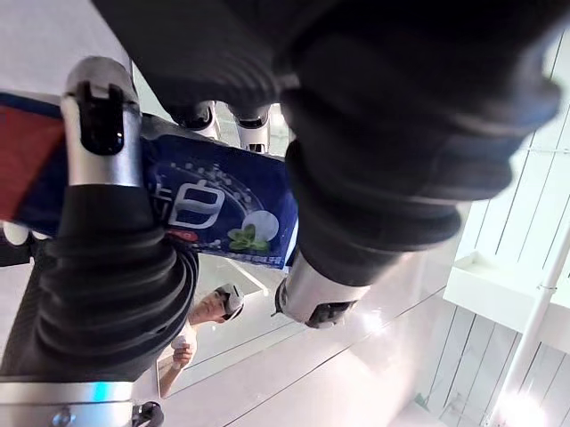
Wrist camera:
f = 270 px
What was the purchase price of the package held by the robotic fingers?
The price cannot be determined from the photo.

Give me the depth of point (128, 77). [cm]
7.7

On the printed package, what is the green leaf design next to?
A pale round shape.

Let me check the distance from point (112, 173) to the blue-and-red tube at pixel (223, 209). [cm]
3.8

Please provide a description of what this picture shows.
A robotic hand with black ribbed joints and silver segments holds a dark blue and red package, while a person wearing a headset is visible in the background.

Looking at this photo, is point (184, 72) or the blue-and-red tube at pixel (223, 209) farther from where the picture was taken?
blue-and-red tube at pixel (223, 209)

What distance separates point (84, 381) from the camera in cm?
8.4

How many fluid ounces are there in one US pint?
16 fluid ounces.

